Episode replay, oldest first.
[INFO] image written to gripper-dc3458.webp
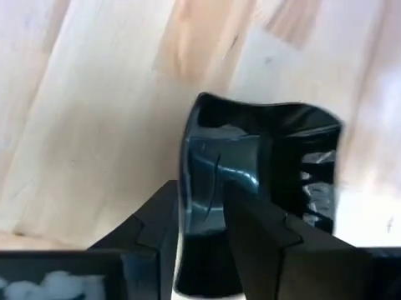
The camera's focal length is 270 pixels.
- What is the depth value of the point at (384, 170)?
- 212 mm
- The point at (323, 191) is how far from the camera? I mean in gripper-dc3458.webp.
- 141 mm
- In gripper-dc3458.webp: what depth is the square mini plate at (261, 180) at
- 137 mm
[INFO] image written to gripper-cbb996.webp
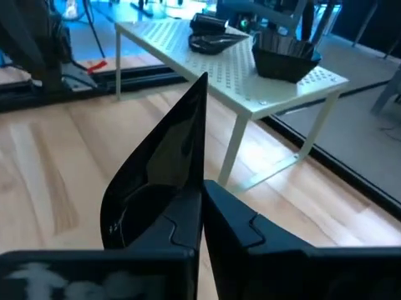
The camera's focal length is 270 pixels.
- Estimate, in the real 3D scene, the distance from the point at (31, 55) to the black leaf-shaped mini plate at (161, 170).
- 77 mm
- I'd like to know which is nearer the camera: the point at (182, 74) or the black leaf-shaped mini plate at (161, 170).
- the black leaf-shaped mini plate at (161, 170)
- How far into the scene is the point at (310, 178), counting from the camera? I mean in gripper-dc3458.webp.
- 141 mm
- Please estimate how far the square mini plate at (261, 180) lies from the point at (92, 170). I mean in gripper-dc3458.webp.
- 82 mm
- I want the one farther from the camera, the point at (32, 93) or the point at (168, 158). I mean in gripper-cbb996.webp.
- the point at (32, 93)
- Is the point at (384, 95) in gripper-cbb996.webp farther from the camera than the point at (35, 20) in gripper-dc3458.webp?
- yes
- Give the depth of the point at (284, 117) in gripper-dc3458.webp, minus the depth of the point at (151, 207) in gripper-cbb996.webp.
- 21 mm
